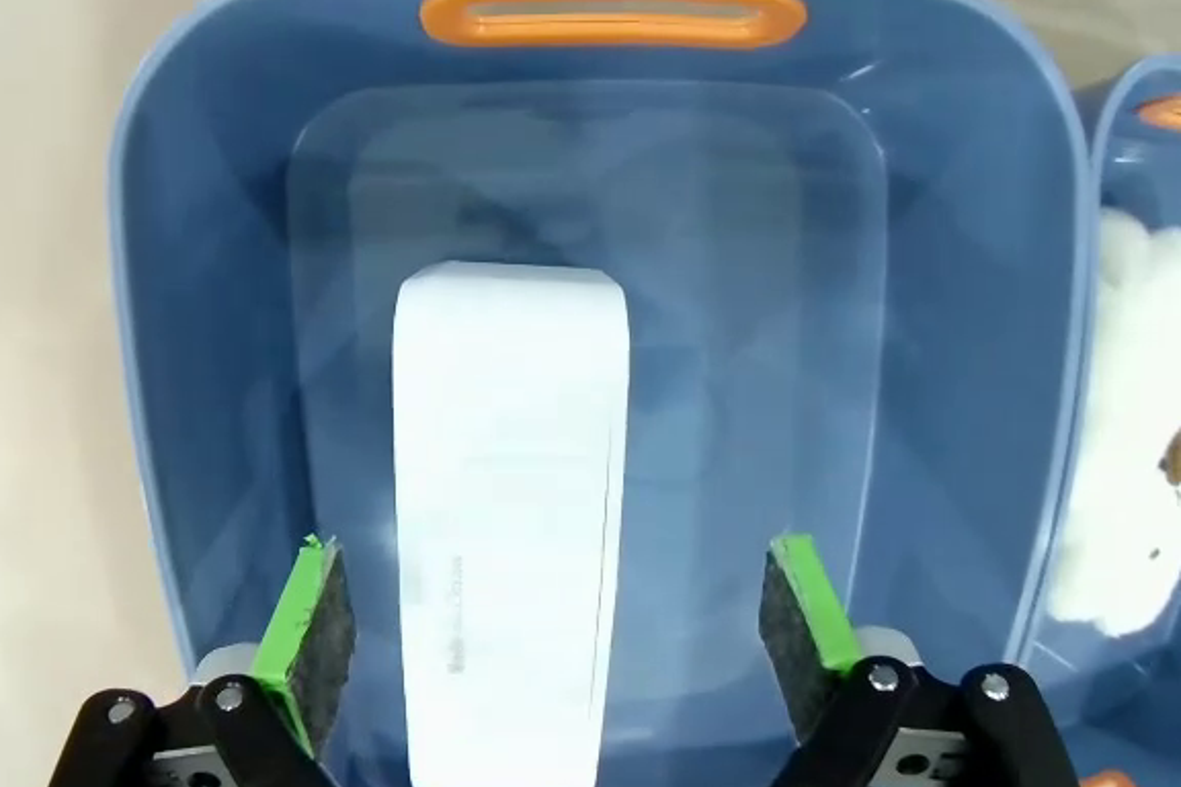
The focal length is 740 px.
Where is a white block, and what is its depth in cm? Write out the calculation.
Position in the image: (511, 527)
Edge pixels: (396, 531), (620, 531)
Apparent span = 620 - 396 = 224 px
Physical span ≈ 4.9 cm
Distance from the camera = focal length * physical span / apparent span = 740 * 4.9 / 224 = 16.2 cm
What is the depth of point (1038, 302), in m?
0.145
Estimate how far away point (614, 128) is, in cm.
21.6
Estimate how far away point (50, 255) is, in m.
0.221
